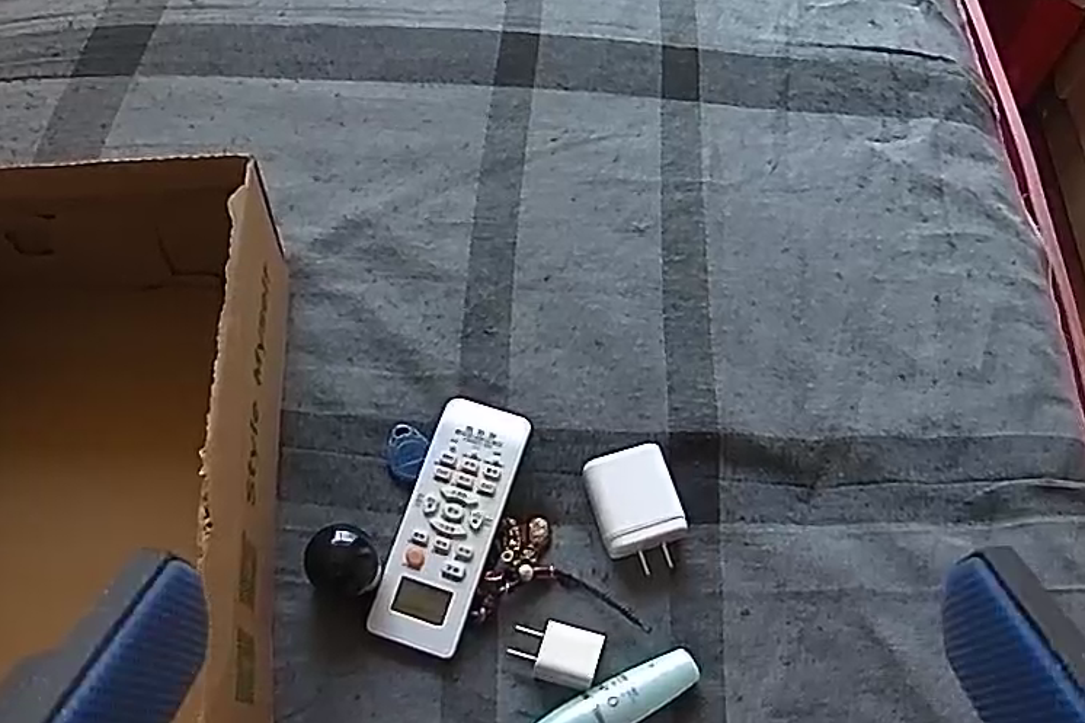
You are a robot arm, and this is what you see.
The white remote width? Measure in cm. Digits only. 4.7
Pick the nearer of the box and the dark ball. dark ball
